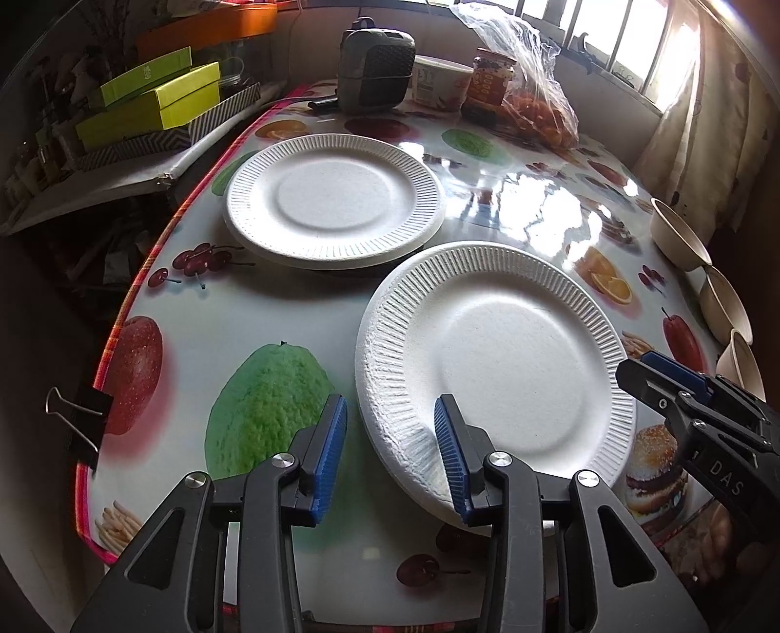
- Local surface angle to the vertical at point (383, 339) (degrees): 67
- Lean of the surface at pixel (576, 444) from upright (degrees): 74
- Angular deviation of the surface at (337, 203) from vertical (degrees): 86
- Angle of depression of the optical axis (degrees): 56
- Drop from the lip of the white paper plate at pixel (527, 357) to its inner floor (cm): 1.6
